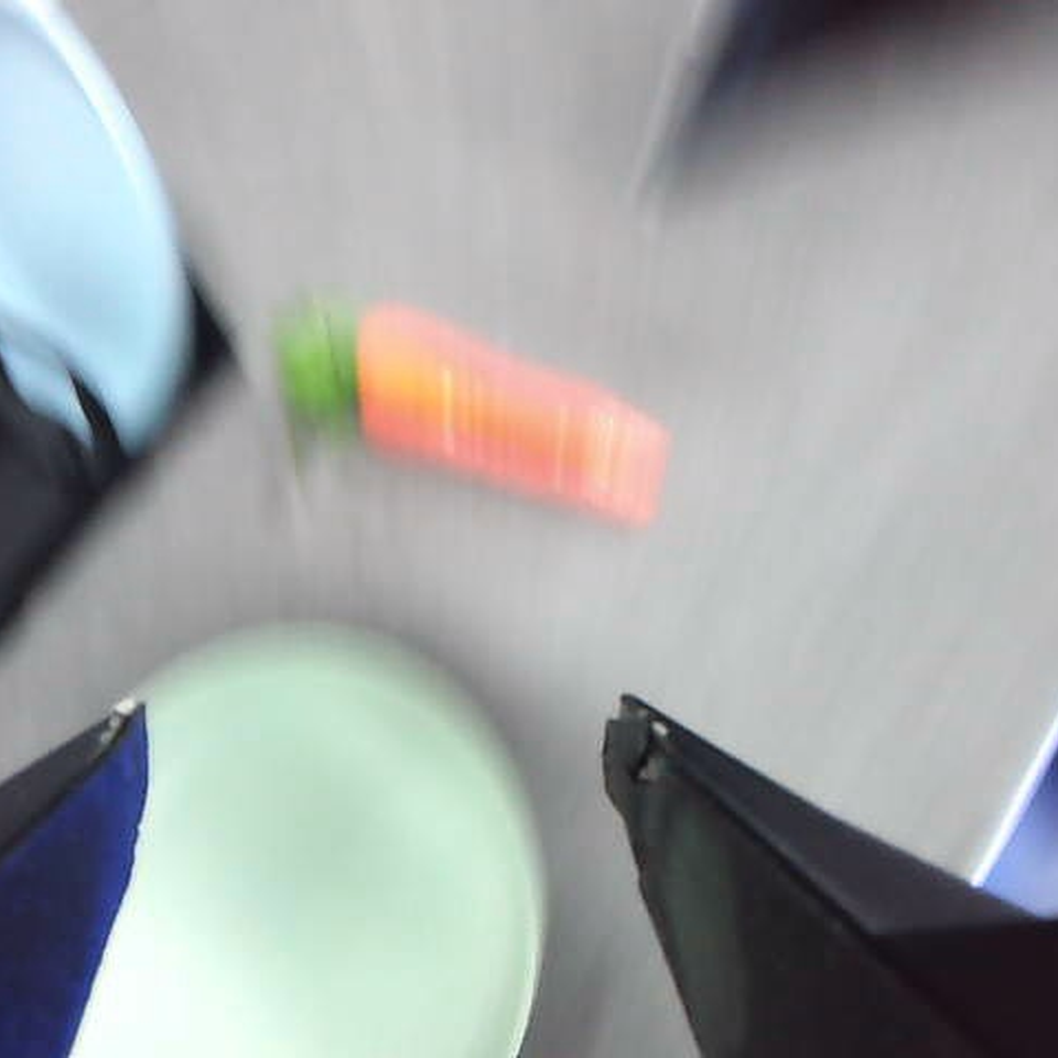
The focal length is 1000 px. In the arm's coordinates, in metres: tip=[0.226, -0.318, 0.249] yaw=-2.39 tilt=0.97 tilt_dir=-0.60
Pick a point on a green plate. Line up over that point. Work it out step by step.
Green plate: at (320, 860)
Going straight down, the gripper lands at: (613, 1002)
Error right in the picture ≈ -0.101 m
Error up in the picture ≈ 0.052 m
Picture right, in the arm's axes = (cos(yaw), sin(yaw)) = (cos(-2.39), sin(-2.39)) = (-0.731, -0.683)
Picture up, in the arm's axes = (-sin(yaw), cos(yaw)) = (0.683, -0.731)
Move = error right × picture right + error up × picture up = -0.101 × (-0.731, -0.683) + 0.052 × (0.683, -0.731) = (0.109, 0.031) m
Target = tip + move = (0.226, -0.318) + (0.109, 0.031) = (0.335, -0.287) m
Distance to move = √(0.109² + 0.031²) = 0.113 m
Lined up before moving (within 0.02 m)? 0.113 ≥ 0.02, so no
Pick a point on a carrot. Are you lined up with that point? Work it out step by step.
Carrot: at (510, 419)
Going straight down, the gripper lands at: (613, 1002)
Error right in the picture ≈ -0.011 m
Error up in the picture ≈ 0.234 m
Picture right, in the arm's axes = (cos(yaw), sin(yaw)) = (cos(-2.39), sin(-2.39)) = (-0.731, -0.683)
Picture up, in the arm's axes = (-sin(yaw), cos(yaw)) = (0.683, -0.731)
Move = error right × picture right + error up × picture up = -0.011 × (-0.731, -0.683) + 0.234 × (0.683, -0.731) = (0.168, -0.164) m
Target = tip + move = (0.226, -0.318) + (0.168, -0.164) = (0.394, -0.482) m
Distance to move = √(0.168² + (-0.164)²) = 0.235 m
Lined up (within 0.02 m)? 0.235 ≥ 0.02, so no
